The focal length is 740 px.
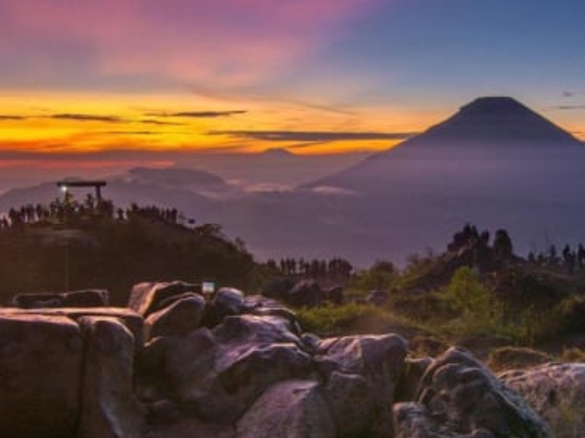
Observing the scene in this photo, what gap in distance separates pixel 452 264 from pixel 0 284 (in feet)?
65.6

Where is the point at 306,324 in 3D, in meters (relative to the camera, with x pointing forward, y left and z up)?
(18.02, -0.34, -2.57)

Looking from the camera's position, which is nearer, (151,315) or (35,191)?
(151,315)

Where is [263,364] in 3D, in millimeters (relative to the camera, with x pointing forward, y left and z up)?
(9824, 381, -1917)

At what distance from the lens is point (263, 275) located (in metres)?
28.3

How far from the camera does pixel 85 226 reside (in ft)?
81.3

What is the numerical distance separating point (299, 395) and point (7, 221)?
1928 centimetres

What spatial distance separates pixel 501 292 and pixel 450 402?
568 inches

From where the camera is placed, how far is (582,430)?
881 centimetres

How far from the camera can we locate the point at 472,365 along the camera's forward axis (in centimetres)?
856

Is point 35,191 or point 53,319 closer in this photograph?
point 53,319

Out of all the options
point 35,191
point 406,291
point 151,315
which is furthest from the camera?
point 35,191

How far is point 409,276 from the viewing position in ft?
108

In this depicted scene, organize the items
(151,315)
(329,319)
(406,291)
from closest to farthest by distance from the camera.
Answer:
(151,315) → (329,319) → (406,291)

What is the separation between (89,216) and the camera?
25.8 m

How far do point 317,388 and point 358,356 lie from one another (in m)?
1.04

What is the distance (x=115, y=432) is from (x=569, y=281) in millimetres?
24266

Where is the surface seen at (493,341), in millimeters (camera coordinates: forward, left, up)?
(17823, -4902, -3005)

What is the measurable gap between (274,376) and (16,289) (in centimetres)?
1273

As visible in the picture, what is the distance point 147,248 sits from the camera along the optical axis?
23.8m

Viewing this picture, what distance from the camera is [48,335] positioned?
8654 millimetres

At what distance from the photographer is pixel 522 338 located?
737 inches
